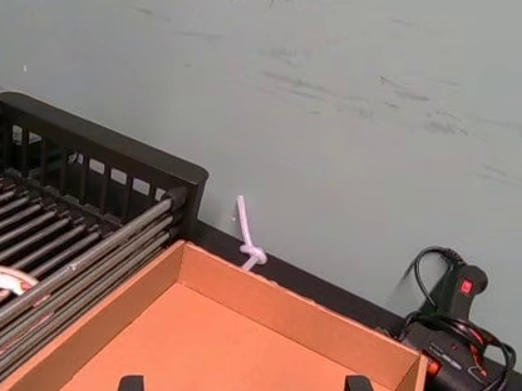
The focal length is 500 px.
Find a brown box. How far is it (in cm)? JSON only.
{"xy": [242, 361], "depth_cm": 35.9}
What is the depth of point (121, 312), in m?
0.342
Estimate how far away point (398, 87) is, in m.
0.389
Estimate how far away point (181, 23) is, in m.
0.445
